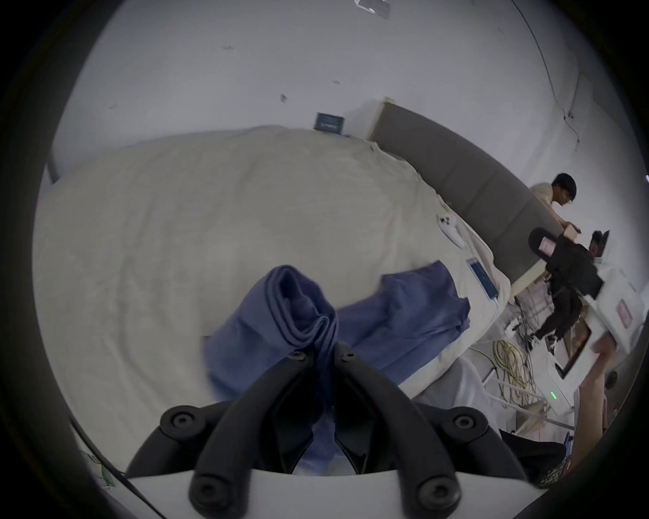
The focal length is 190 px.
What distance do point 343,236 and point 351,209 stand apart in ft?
0.364

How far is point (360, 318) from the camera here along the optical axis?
0.953 ft

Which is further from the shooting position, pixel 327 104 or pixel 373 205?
pixel 327 104

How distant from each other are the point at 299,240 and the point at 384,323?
0.219m

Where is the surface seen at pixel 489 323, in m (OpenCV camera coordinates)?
(0.469, 0.183, 0.395)

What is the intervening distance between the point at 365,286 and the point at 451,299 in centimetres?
19.1

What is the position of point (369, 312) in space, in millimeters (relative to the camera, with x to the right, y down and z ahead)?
(74, 86, 302)

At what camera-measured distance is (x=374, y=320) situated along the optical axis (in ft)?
0.963

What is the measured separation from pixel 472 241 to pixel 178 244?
2.735 feet

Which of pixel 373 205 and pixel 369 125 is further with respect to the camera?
pixel 369 125

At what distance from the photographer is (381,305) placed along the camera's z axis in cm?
31.5

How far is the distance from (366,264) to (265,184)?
321 mm

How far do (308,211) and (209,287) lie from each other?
269 mm

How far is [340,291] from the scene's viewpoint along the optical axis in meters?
0.329

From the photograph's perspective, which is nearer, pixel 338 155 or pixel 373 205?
pixel 373 205

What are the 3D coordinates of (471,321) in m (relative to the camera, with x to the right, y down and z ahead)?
(0.355, 0.151, 0.362)

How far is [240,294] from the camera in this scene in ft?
0.901

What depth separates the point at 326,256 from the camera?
366 millimetres

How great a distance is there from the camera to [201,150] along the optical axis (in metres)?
0.532

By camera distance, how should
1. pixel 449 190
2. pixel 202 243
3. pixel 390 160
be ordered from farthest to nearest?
pixel 390 160 > pixel 449 190 > pixel 202 243

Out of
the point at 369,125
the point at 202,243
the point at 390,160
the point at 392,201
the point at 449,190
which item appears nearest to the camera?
the point at 202,243

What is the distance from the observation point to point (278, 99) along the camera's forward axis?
30.55 inches

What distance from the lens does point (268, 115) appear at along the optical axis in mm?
833
